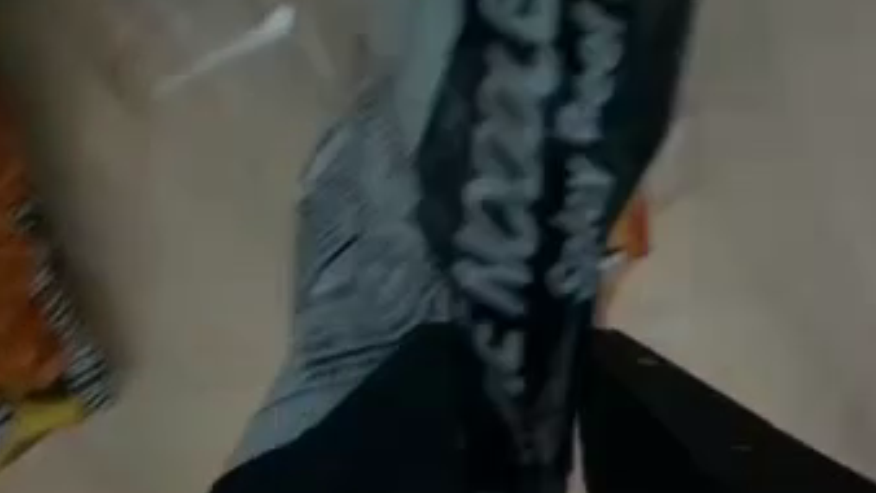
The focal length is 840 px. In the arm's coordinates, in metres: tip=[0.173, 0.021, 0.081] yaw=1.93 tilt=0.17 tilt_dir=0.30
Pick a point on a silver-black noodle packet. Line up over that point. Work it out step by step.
Silver-black noodle packet: pixel (519, 133)
Where the gripper would land: (523, 364)
Offset right in the picture ≈ -0.003 m
Offset up in the picture ≈ 0.035 m
Picture right, in the arm's axes = (cos(yaw), sin(yaw)) = (cos(1.93), sin(1.93)) = (-0.352, 0.936)
Picture up, in the arm's axes = (-sin(yaw), cos(yaw)) = (-0.936, -0.352)
Move = offset right × picture right + offset up × picture up = -0.003 × (-0.352, 0.936) + 0.035 × (-0.936, -0.352) = (-0.032, -0.015) m
Target = tip + move = (0.173, 0.021) + (-0.032, -0.015) = (0.141, 0.006) m
Distance to move = √((-0.032)² + (-0.015)²) = 0.035 m
Lined up already (within 0.02 m)? 0.035 ≥ 0.02, so no
